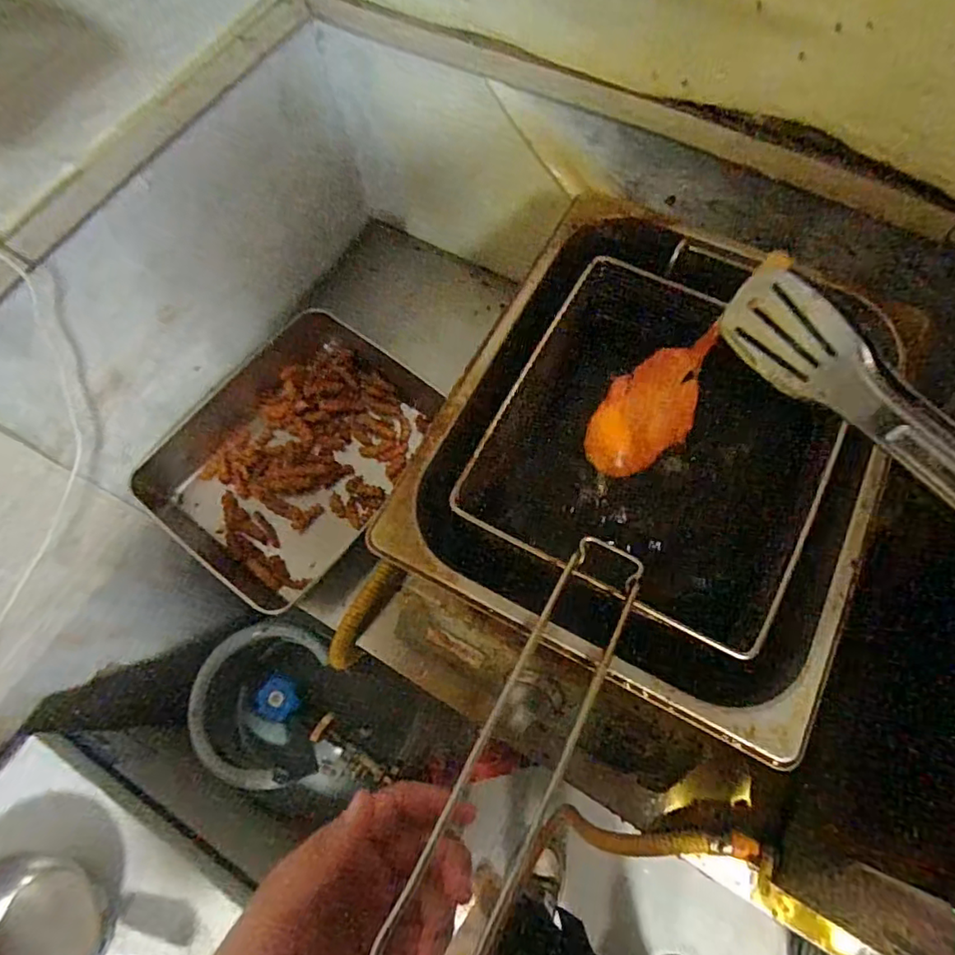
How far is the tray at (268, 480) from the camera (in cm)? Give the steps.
Edges: (194, 558), (394, 359)
Physical size ≈ 33.4 cm
Apparent size = √((394 − 194)² + (558 − 359)²) = 282 px
Focal length ≈ 570 px
Depth = focal length × physical size ÷ apparent size = 570 × 33.4 ÷ 282 = 67.5 cm
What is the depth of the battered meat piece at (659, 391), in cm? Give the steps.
Edges: (584, 434), (718, 340)
Physical size ≈ 9.5 cm
Apparent size = √((718 − 584)² + (434 − 340)²) = 164 px
Depth = focal length × physical size ÷ apparent size = 570 × 9.5 ÷ 164 = 33.0 cm
